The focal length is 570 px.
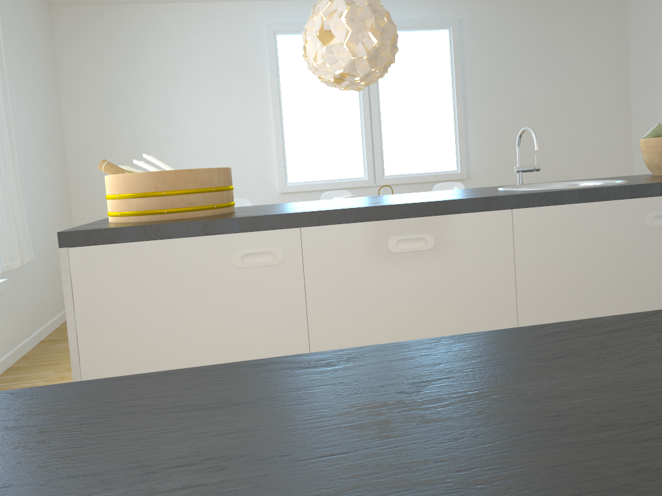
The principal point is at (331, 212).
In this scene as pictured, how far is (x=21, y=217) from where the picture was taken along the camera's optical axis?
3762 mm

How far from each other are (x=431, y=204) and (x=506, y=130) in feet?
15.1

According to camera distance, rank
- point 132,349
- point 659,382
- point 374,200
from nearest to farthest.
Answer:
point 659,382, point 132,349, point 374,200

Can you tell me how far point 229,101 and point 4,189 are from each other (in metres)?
2.37

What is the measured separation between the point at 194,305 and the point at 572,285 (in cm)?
106

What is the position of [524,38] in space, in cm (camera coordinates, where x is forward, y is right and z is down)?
(581, 197, -176)

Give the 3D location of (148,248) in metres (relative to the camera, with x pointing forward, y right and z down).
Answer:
(1.45, -0.46, 0.09)

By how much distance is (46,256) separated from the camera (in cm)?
439

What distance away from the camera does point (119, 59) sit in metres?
5.18

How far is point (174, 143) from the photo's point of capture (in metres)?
5.29

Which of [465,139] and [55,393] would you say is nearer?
[55,393]

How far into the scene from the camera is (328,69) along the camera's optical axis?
11.9 feet

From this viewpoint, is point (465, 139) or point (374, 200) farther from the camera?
point (465, 139)

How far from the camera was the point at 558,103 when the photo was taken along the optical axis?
19.4ft

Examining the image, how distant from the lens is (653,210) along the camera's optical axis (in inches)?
66.2

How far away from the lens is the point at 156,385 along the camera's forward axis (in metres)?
0.27

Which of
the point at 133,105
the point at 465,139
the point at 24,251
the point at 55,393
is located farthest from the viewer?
the point at 465,139

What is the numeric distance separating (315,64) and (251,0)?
2076mm

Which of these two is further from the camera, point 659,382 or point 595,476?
point 659,382

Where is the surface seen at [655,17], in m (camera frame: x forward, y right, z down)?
(5.61, 3.18, -1.91)

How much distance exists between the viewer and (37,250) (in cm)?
422

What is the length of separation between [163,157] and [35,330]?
1.90 metres

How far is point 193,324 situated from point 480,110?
4861 millimetres
